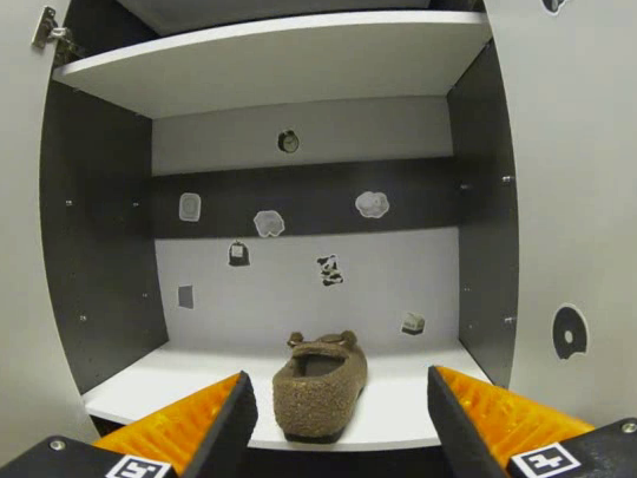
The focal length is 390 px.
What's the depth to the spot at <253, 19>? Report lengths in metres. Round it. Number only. 0.56
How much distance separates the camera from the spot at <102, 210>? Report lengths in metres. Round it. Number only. 0.48
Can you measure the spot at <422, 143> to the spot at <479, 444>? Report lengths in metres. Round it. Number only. 0.55
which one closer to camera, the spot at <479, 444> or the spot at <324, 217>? spot at <479, 444>
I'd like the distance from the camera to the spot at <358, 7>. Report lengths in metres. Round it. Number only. 0.53
